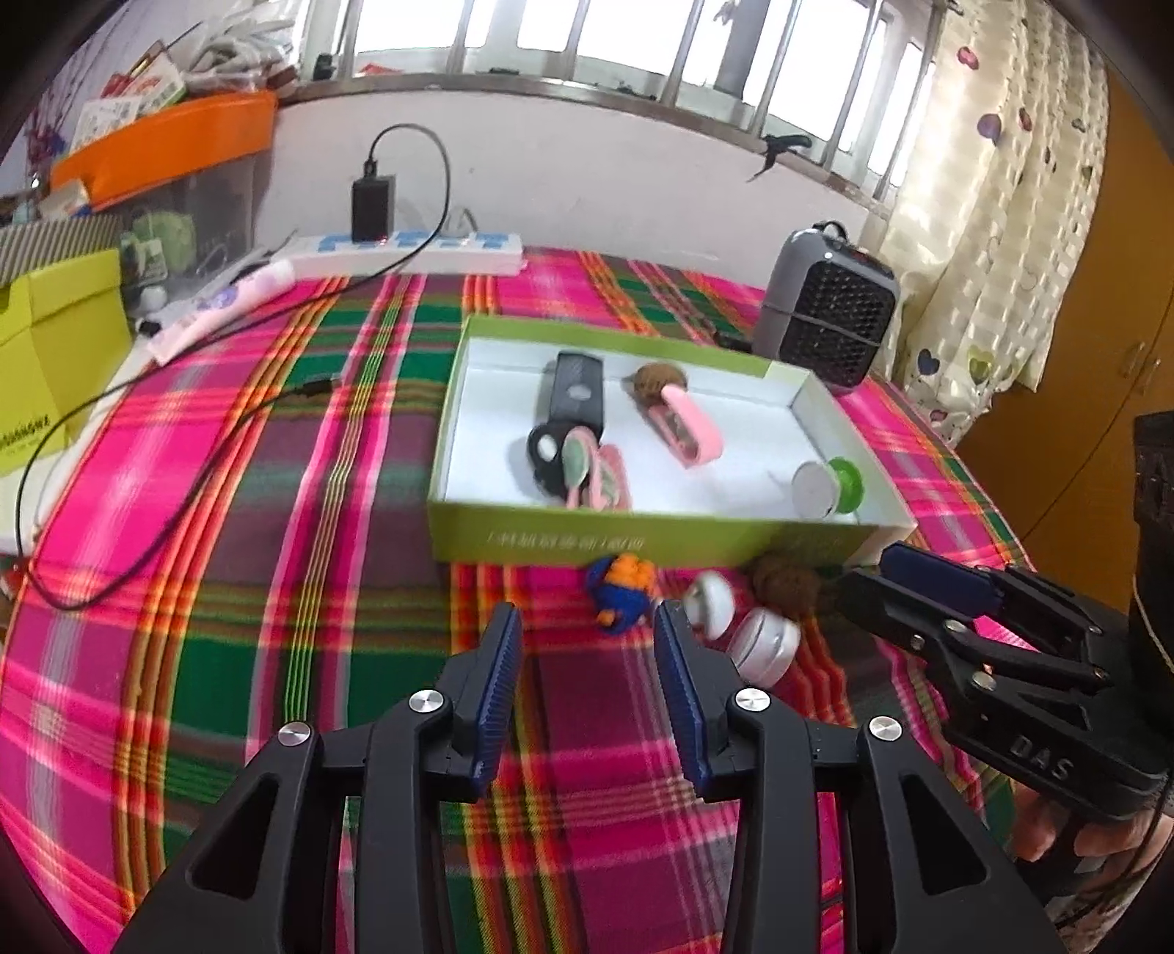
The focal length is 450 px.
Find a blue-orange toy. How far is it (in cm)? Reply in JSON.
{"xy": [622, 588], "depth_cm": 16.0}
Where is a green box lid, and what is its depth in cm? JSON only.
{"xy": [646, 540], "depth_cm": 17.0}
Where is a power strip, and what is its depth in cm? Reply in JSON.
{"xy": [460, 258], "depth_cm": 36.2}
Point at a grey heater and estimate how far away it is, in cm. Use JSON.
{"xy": [826, 309], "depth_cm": 29.0}
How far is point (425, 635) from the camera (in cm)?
14.7
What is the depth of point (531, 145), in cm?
42.8
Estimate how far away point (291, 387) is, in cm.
21.9
